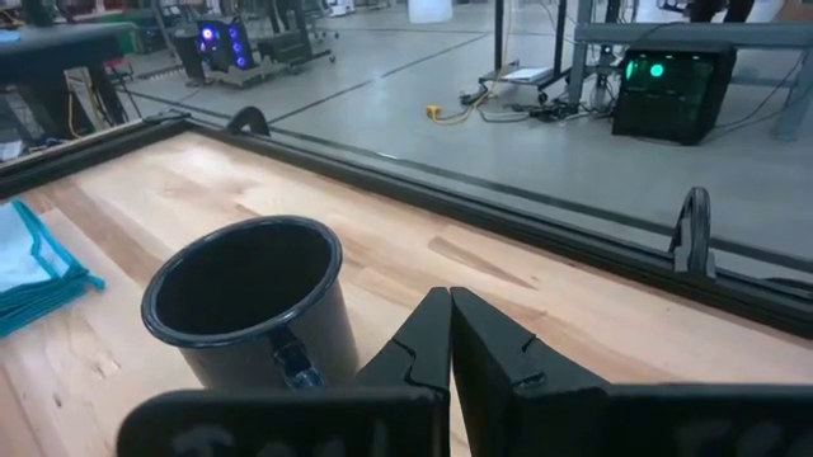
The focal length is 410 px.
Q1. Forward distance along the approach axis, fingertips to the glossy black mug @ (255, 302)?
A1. It's 14.1 cm.

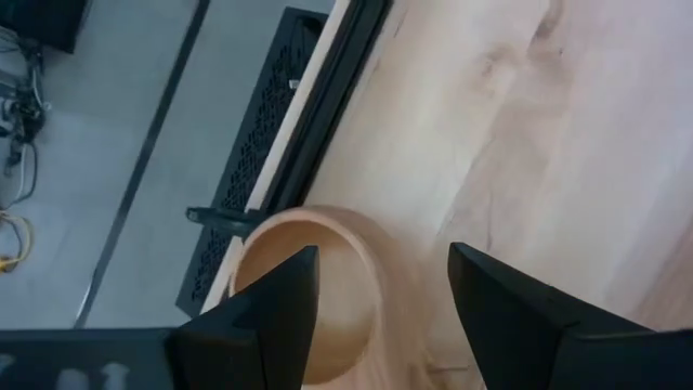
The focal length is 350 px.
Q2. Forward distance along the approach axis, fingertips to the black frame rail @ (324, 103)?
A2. It's 15.7 cm.

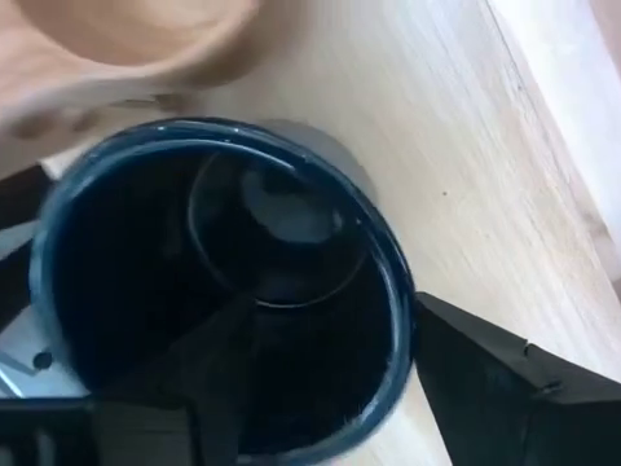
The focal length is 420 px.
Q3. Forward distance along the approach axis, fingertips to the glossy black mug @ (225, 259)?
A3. It's 6.5 cm.

